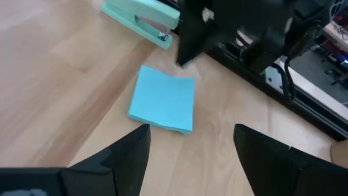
Question: What depth would a depth sensor at the camera report for the mint stapler located at (141, 18)?
(a) 52.5 cm
(b) 28.2 cm
Answer: b

Question: How far is the mint stapler located at (141, 18) located from the spot at (85, 81)?
(a) 24.2 cm
(b) 14.0 cm
Answer: b

Question: Looking at this photo, what's the depth of the spot at (1, 58)?
(a) 5.3 cm
(b) 9.6 cm
(c) 17.6 cm
Answer: c

Question: Guess how far the spot at (263, 166) is from the lens.
(a) 4.6 cm
(b) 7.6 cm
(c) 2.7 cm
(d) 1.6 cm
Answer: b

Question: dist the spot at (194, 105) to the spot at (256, 137)?
(a) 17.2 cm
(b) 8.0 cm
Answer: a

Question: Roughly how far is the spot at (26, 133) from the spot at (176, 37) in the actual scene?
(a) 25.2 cm
(b) 41.9 cm
Answer: a

Question: Between the spot at (263, 166) and the spot at (1, 58), what's the distance?
(a) 42.6 cm
(b) 23.8 cm
(c) 136.0 cm
(d) 76.1 cm
Answer: b

